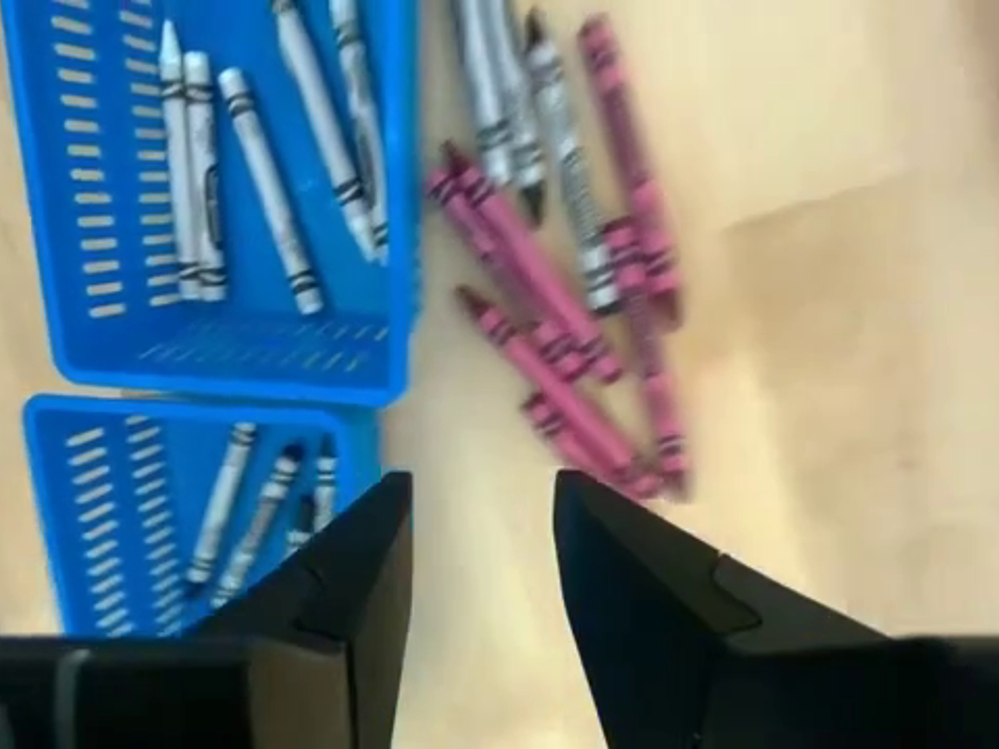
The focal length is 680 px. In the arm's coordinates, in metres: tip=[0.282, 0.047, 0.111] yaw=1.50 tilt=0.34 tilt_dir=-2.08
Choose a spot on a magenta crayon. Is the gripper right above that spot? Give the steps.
Magenta crayon: pixel (594, 429)
Going straight down, the gripper lands at: (566, 365)
Offset right in the image ~ 0.009 m
Offset up in the image ~ -0.020 m
Image right, in the arm's axes = (cos(yaw), sin(yaw)) = (cos(1.50), sin(1.50)) = (0.071, 0.997)
Image up, in the arm's axes = (-sin(yaw), cos(yaw)) = (-0.997, 0.071)
Move = offset right * image right + offset up * image up = 0.009 * (0.071, 0.997) + (-0.020) * (-0.997, 0.071) = (0.021, 0.008) m
New position = tip + move = (0.282, 0.047) + (0.021, 0.008) = (0.303, 0.055) m
Length of the move = sqrt(0.021**2 + 0.008**2) = 0.022 m
Lined up (within 0.02 m)? 0.022 >= 0.02, so no
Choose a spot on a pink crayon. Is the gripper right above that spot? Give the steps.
Pink crayon: pixel (494, 207)
Going straight down, the gripper lands at: (566, 365)
Offset right in the image ~ -0.024 m
Offset up in the image ~ 0.048 m
Image right, in the arm's axes = (cos(yaw), sin(yaw)) = (cos(1.50), sin(1.50)) = (0.071, 0.997)
Image up, in the arm's axes = (-sin(yaw), cos(yaw)) = (-0.997, 0.071)
Move = offset right * image right + offset up * image up = -0.024 * (0.071, 0.997) + 0.048 * (-0.997, 0.071) = (-0.050, -0.021) m
New position = tip + move = (0.282, 0.047) + (-0.050, -0.021) = (0.232, 0.026) m
Length of the move = sqrt((-0.050)**2 + (-0.021)**2) = 0.054 m
Lined up (within 0.02 m)? 0.054 >= 0.02, so no
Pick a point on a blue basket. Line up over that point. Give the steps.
Blue basket: pixel (136, 340)
Going straight down, the gripper lands at: (566, 365)
Offset right in the image ~ -0.137 m
Offset up in the image ~ 0.006 m
Image right, in the arm's axes = (cos(yaw), sin(yaw)) = (cos(1.50), sin(1.50)) = (0.071, 0.997)
Image up, in the arm's axes = (-sin(yaw), cos(yaw)) = (-0.997, 0.071)
Move = offset right * image right + offset up * image up = -0.137 * (0.071, 0.997) + 0.006 * (-0.997, 0.071) = (-0.016, -0.136) m
New position = tip + move = (0.282, 0.047) + (-0.016, -0.136) = (0.266, -0.089) m
Length of the move = sqrt((-0.016)**2 + (-0.136)**2) = 0.137 m
Lined up already (within 0.02 m)? 0.137 >= 0.02, so no
